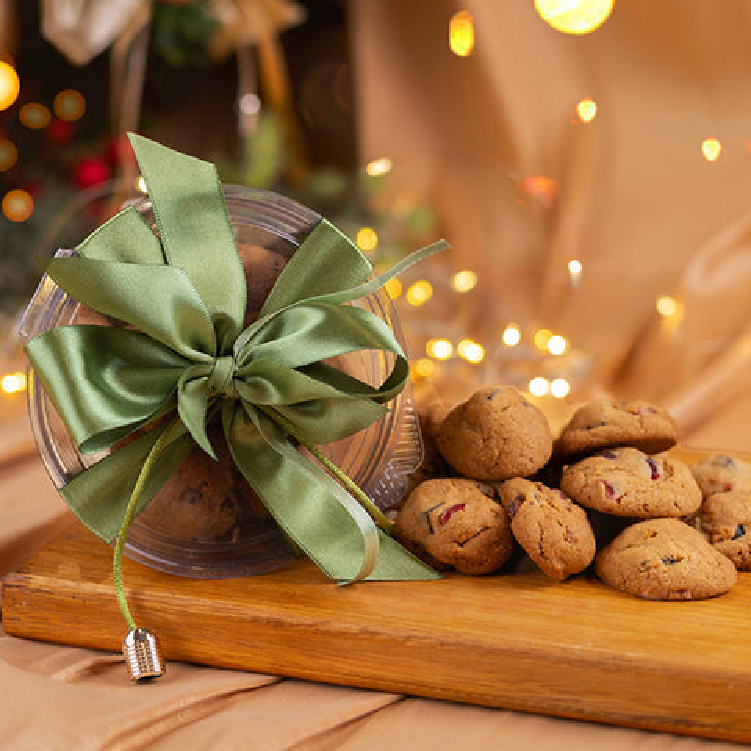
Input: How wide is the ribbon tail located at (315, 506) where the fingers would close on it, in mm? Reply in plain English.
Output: The ribbon tail located at (315, 506) has a width of 24 mm.
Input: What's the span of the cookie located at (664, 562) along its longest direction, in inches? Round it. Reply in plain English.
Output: The estimated length of the cookie located at (664, 562) is 2 in.
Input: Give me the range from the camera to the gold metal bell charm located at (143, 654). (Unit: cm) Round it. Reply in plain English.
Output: The depth of the gold metal bell charm located at (143, 654) is 49 cm.
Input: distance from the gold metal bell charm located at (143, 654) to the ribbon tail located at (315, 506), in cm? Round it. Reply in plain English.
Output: Measured in 3D, the distance from the gold metal bell charm located at (143, 654) to the ribbon tail located at (315, 506) is 7 cm.
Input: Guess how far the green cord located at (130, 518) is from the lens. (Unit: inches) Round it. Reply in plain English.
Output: The distance between the lens and the green cord located at (130, 518) is 19 in.
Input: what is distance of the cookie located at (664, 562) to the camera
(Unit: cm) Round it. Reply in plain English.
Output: In camera coordinates, the cookie located at (664, 562) has a depth of 49 cm.
